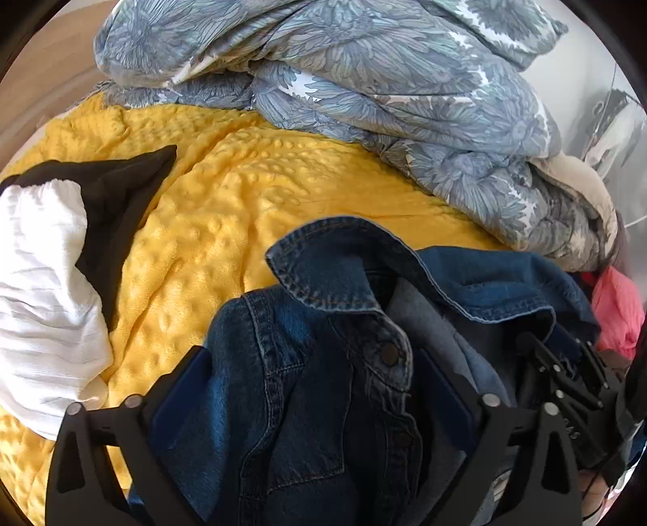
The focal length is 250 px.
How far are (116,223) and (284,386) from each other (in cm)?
17.2

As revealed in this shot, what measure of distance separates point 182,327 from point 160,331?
0.053 feet

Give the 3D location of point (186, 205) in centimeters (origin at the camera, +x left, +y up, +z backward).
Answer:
(10.4, 5.9, -17.7)

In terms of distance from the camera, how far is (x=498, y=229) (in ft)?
0.864

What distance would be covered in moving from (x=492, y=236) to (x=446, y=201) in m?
0.098

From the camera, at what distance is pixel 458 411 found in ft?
0.214

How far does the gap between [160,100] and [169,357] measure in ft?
1.359

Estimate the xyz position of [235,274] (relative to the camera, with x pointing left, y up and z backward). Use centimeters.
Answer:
(5.6, 0.2, -17.0)

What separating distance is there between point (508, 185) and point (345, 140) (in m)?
0.243

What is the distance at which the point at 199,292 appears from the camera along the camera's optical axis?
0.152m

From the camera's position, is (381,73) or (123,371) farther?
(381,73)

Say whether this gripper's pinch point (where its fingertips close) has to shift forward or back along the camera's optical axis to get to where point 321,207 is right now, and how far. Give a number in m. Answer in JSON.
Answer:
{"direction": "forward", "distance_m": 0.115}

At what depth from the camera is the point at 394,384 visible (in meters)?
0.090

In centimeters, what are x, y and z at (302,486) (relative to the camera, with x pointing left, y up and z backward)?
(0.6, -9.6, -8.5)

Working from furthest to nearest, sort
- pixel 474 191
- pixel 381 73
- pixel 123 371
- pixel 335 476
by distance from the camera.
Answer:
pixel 474 191
pixel 381 73
pixel 123 371
pixel 335 476

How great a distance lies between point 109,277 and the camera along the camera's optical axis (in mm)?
131

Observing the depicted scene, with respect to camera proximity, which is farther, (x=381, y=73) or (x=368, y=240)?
(x=381, y=73)

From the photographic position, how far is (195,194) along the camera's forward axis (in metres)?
0.188

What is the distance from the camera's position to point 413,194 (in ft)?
0.972

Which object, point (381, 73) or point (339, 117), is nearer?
point (381, 73)

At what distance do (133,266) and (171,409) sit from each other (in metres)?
0.120

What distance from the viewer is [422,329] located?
0.415 feet

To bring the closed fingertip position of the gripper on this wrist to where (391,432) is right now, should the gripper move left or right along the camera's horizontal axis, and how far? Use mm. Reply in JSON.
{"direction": "right", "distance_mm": 34}

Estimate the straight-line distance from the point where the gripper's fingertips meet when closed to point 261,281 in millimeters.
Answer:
68

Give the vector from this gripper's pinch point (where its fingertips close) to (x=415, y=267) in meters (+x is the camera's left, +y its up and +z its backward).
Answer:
(-0.057, 0.041, -0.002)

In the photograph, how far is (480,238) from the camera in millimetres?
290

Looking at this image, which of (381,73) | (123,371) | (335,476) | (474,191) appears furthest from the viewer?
(474,191)
